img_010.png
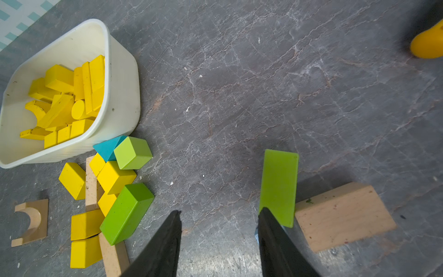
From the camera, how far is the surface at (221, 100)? 8.0 in
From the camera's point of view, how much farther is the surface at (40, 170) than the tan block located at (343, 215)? 7.5 in
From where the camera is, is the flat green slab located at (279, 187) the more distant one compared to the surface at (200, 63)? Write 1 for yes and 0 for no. 0
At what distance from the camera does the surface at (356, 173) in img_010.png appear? 5.7 in
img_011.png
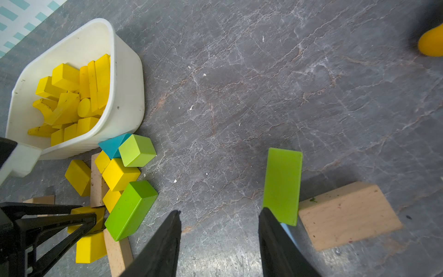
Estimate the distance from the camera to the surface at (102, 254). 8.3 in
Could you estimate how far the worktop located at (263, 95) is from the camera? 7.3 in
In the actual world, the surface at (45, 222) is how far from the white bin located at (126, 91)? 6.4 in
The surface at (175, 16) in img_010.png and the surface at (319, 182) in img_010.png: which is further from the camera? the surface at (175, 16) in img_010.png
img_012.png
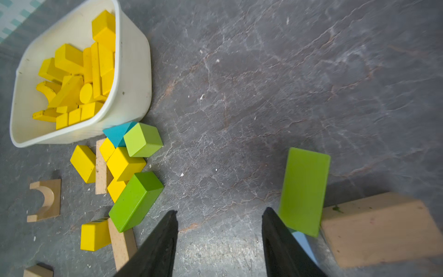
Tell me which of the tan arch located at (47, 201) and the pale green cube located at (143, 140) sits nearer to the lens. the pale green cube
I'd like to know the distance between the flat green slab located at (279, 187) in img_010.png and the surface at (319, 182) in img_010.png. 1.9 in
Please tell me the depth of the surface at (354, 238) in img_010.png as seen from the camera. 4.5 in
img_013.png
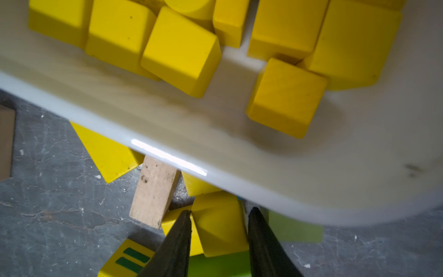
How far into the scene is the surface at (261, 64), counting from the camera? 4.0 in
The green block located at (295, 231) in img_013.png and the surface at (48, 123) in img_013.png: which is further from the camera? the surface at (48, 123) in img_013.png
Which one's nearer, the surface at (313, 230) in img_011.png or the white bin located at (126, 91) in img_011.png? the surface at (313, 230) in img_011.png
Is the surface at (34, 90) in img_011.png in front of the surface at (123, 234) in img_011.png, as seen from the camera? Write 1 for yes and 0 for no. 0
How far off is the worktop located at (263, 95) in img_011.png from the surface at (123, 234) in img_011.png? 9.3 in
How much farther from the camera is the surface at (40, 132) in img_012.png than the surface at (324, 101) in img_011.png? 4.1 in
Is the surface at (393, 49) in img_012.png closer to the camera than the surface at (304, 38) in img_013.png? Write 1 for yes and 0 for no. 0
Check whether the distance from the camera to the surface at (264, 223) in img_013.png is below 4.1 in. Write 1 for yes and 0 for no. 1
